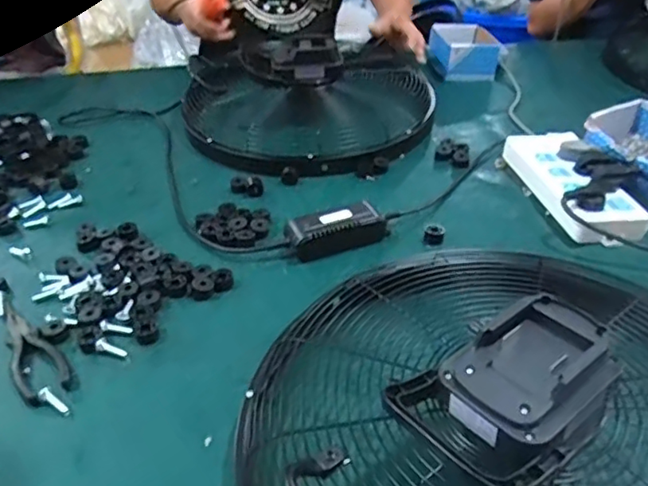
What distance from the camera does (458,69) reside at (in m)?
1.212

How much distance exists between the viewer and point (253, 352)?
1.889 feet

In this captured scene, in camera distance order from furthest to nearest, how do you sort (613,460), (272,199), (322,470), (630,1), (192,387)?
(630,1) → (272,199) → (192,387) → (613,460) → (322,470)

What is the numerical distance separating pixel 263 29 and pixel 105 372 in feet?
3.558

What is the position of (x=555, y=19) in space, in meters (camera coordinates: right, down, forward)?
(0.652, -0.629, 1.629)

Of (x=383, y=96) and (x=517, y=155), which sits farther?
(x=383, y=96)

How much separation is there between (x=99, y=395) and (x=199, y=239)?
0.255 metres

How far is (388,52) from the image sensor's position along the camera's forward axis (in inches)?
47.42

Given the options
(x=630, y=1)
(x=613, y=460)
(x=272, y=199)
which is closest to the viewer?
(x=613, y=460)

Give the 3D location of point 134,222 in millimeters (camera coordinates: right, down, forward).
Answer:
(-257, -28, 785)

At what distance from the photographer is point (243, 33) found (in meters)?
1.420

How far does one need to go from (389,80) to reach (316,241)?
0.490 meters

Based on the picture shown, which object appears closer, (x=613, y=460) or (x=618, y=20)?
(x=613, y=460)

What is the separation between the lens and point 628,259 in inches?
27.13

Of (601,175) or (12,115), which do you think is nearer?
(601,175)

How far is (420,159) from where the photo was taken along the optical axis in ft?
3.075

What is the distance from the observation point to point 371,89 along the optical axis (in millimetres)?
1065

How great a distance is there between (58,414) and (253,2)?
1.162 metres

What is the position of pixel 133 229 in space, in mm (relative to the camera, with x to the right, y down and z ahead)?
(-253, -18, 766)

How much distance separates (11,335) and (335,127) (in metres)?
0.644

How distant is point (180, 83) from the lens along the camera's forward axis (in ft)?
3.934

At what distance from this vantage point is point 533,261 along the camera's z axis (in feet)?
2.032

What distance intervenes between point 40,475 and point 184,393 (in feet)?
0.436
